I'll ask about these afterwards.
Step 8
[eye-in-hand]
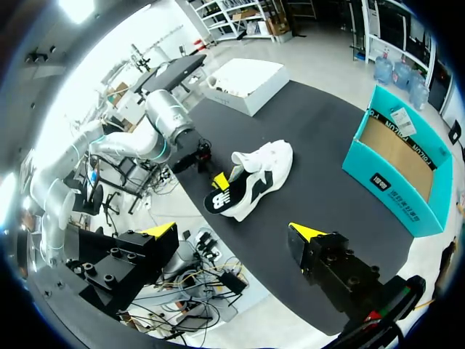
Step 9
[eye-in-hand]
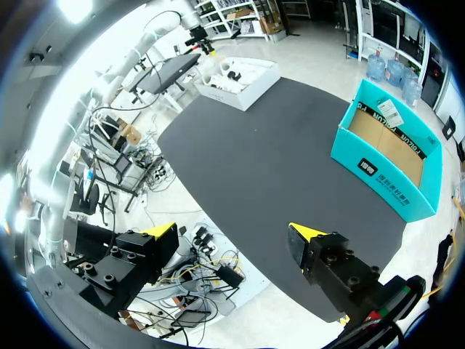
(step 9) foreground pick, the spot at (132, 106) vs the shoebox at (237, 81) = the shoebox at (237, 81)
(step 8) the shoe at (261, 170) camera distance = 40 cm
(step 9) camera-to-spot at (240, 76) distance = 66 cm
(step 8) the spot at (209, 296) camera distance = 84 cm
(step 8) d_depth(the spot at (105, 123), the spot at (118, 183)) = 116 cm
